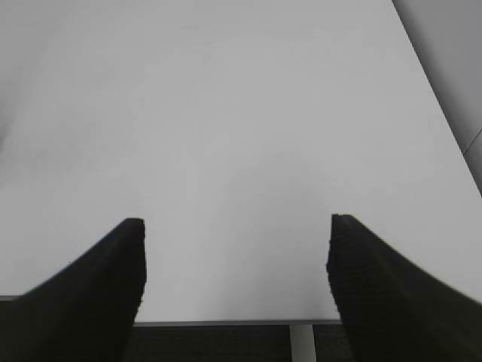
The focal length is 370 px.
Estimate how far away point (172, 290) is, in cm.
34.5
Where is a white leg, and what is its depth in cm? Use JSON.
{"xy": [301, 343], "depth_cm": 115.7}
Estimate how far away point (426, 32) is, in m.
0.59
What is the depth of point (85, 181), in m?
0.41
